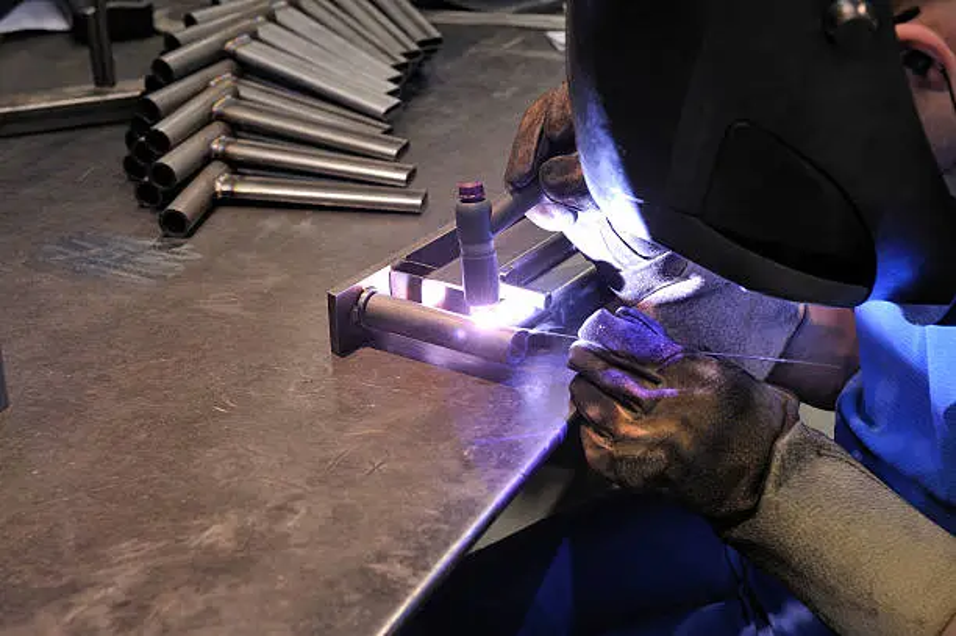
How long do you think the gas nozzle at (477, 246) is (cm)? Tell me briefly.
Around 8.9 centimetres long.
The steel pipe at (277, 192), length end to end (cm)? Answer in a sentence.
That's around 24.8 centimetres.
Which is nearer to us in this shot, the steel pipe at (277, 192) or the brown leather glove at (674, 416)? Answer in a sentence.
It looks like the brown leather glove is nearer.
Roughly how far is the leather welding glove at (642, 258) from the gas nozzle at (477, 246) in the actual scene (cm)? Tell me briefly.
Somewhere around 13.4 centimetres.
